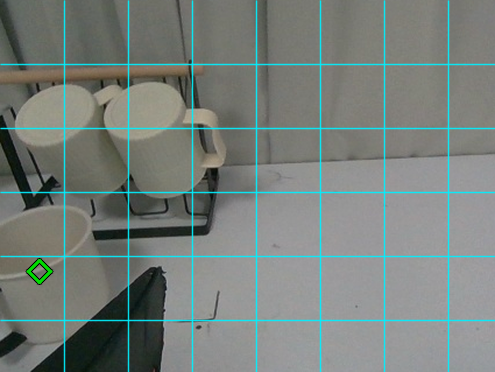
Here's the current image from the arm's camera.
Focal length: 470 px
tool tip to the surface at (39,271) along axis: 18.6 cm
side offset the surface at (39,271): left 20.5 cm
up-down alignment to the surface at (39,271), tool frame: down 17.5 cm
